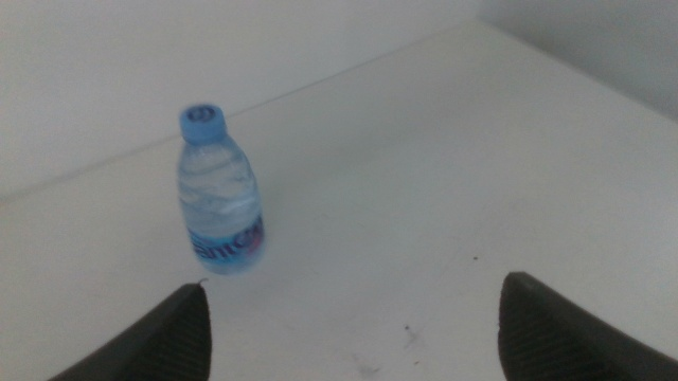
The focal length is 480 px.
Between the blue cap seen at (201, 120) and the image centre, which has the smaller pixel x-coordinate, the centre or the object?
the object
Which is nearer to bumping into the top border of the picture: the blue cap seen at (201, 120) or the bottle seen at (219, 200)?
the blue cap
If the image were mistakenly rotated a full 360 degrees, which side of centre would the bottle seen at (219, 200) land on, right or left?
left
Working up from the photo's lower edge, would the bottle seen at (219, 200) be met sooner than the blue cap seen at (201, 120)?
yes
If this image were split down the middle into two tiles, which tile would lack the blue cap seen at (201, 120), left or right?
right
